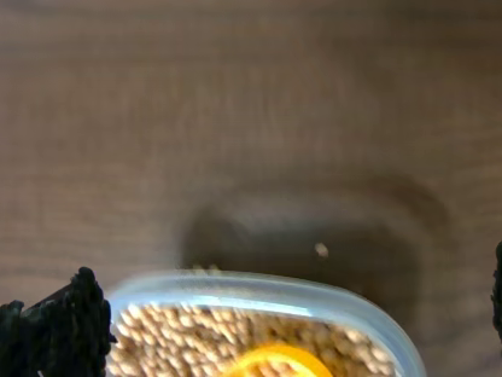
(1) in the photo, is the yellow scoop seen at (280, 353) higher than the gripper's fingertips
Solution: No.
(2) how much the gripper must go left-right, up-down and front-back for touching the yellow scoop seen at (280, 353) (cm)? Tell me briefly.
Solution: Go 0.3 cm to the left, 8.7 cm down and 5.5 cm forward.
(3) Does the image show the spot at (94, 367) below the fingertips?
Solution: Yes.
